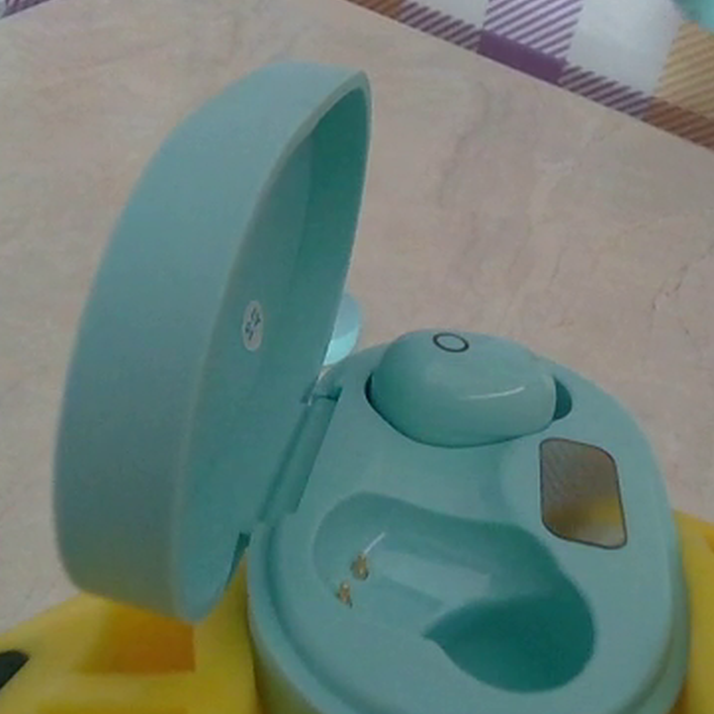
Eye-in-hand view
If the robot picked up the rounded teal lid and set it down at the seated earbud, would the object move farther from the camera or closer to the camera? farther
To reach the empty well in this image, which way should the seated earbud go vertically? down
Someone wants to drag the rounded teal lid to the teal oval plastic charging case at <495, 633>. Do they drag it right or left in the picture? right
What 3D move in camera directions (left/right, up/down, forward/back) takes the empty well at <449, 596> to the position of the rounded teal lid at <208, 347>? 0.6 inches left, 0.9 inches up, 0.7 inches back
